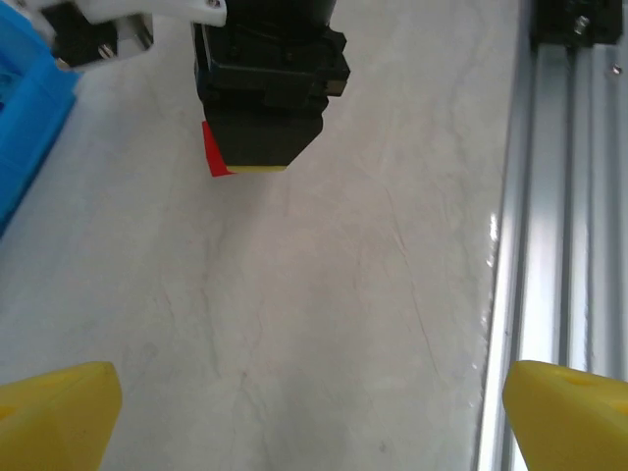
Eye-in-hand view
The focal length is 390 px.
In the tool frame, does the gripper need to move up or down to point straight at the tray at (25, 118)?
Up
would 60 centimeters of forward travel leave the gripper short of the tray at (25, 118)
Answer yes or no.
No
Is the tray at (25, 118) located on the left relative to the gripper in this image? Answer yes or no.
Yes
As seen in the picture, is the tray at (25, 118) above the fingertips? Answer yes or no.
Yes
